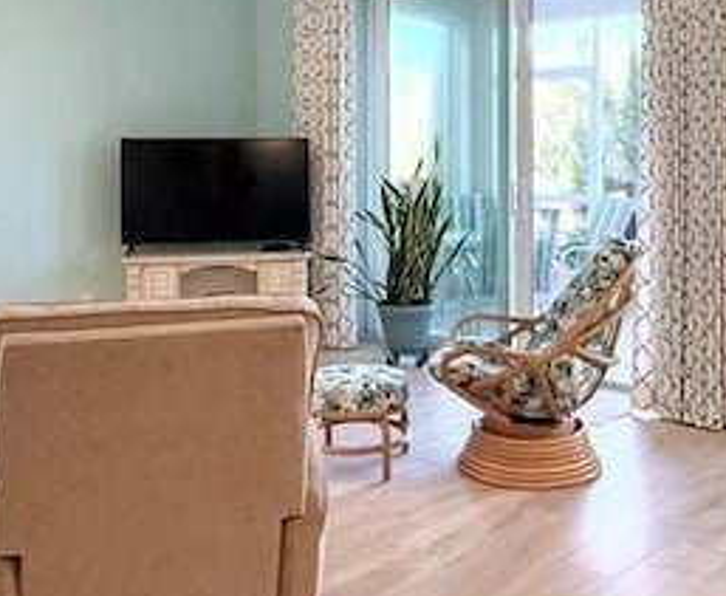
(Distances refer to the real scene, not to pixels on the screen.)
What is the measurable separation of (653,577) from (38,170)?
378 cm

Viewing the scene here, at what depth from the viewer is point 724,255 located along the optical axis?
4565 millimetres

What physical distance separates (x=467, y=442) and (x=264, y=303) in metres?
2.34

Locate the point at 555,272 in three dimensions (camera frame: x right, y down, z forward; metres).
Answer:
(1.17, -0.19, 6.19)

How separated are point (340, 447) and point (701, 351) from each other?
1.78 metres

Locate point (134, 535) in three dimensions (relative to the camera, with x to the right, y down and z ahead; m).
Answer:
(-0.47, 0.48, 1.90)

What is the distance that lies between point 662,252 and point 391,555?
2314mm

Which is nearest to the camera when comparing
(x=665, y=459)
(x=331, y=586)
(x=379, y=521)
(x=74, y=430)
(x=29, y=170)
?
(x=74, y=430)

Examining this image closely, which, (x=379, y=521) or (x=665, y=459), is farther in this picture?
(x=665, y=459)

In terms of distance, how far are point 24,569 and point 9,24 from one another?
12.9 feet

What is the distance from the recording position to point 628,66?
6385 mm

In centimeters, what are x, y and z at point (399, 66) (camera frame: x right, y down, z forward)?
(22, -152, 610)

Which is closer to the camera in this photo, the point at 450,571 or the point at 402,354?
the point at 450,571

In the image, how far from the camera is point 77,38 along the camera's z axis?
526 centimetres

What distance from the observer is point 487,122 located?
222 inches

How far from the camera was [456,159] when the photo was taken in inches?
230

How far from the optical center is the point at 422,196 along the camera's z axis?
5714 mm

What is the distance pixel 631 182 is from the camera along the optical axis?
21.0ft

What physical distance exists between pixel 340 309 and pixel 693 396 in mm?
2310

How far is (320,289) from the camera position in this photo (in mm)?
6246

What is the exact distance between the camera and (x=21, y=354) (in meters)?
1.66

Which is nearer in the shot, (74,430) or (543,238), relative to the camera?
(74,430)

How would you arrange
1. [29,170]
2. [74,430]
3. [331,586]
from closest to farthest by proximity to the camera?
1. [74,430]
2. [331,586]
3. [29,170]
